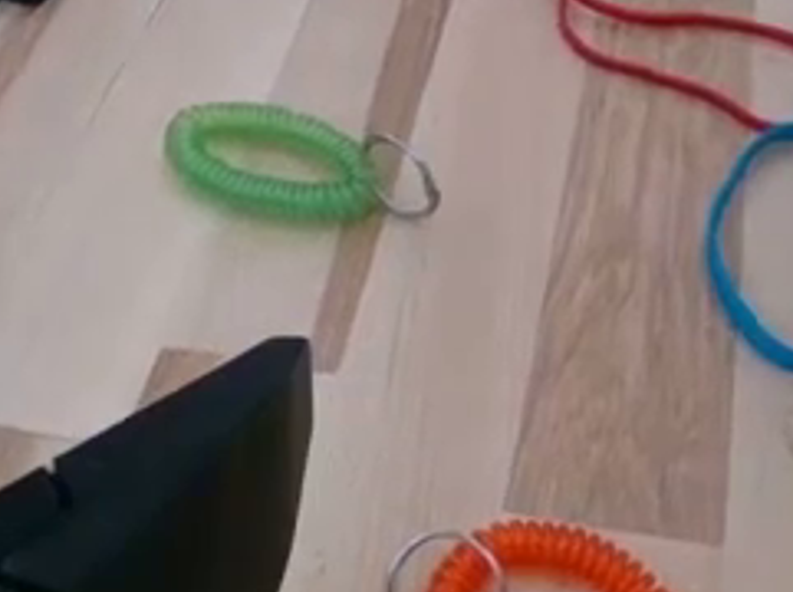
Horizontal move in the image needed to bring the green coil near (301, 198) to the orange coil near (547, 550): right.
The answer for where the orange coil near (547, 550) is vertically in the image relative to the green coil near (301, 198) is down.
